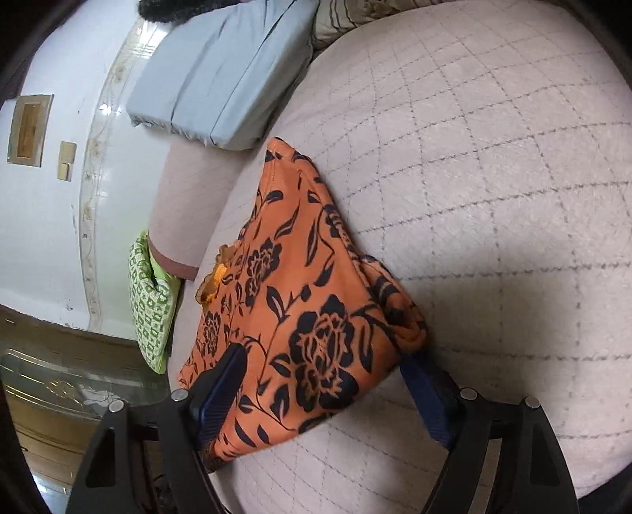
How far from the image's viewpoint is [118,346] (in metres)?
1.115

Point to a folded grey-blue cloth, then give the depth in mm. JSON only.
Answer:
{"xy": [221, 79], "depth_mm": 303}

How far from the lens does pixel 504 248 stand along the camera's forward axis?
0.084 m

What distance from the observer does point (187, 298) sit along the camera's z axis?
2.441ft

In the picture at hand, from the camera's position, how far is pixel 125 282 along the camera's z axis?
1.025m

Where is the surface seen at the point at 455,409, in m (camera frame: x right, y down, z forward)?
(0.046, 0.044, 0.064)

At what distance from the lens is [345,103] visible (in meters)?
0.212

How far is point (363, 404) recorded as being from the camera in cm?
12.7

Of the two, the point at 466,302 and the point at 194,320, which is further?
the point at 194,320

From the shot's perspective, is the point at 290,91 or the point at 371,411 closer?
the point at 371,411

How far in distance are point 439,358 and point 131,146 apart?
106.7 centimetres

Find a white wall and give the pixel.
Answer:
[47, 222]

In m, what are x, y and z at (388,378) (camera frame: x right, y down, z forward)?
(0.037, 0.054, 0.119)

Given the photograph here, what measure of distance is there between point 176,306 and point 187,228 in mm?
341

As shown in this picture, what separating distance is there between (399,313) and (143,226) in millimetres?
1149

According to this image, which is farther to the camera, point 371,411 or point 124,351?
point 124,351

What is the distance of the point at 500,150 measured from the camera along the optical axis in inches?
3.44

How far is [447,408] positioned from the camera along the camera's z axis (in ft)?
0.210

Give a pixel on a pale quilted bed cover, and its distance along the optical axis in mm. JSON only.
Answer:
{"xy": [494, 198], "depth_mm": 91}

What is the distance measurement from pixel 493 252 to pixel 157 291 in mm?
904
